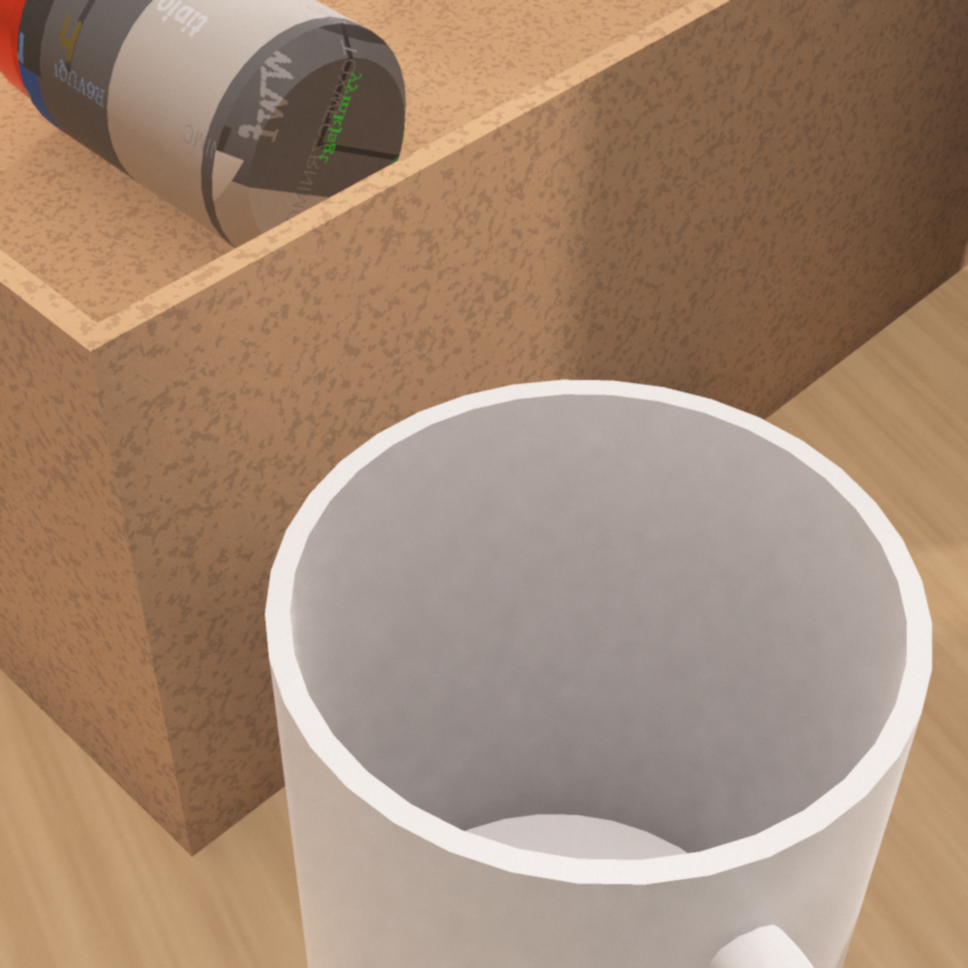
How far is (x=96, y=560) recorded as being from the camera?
0.263m

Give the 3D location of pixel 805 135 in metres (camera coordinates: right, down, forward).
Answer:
(0.064, -0.070, 0.336)

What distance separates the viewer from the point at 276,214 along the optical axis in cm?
40.4

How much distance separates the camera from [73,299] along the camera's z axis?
0.417 meters

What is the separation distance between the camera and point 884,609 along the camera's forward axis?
0.218 metres

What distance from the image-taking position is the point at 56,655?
30.4cm

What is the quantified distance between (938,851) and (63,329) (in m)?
0.185

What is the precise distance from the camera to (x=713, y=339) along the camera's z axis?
35.2cm

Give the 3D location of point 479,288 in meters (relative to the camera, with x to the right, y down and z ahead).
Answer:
(-0.001, -0.033, 0.280)

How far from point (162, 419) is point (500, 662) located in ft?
0.236

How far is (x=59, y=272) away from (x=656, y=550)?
0.224 meters

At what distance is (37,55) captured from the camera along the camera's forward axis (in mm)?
425

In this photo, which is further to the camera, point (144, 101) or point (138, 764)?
point (144, 101)

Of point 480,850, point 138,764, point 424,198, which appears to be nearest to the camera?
point 480,850

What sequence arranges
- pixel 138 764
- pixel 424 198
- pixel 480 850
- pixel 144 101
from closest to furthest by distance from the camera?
pixel 480 850, pixel 424 198, pixel 138 764, pixel 144 101

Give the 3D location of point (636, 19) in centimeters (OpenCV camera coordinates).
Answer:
(4.7, -14.3, 51.8)

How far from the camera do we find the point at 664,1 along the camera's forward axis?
1.726ft

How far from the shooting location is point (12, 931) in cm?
29.5

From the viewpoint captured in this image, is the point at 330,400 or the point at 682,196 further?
the point at 682,196

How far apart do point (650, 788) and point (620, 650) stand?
3.6 cm

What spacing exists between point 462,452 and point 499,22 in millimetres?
309

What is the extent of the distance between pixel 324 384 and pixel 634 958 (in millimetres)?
108

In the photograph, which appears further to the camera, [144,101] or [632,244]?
[144,101]
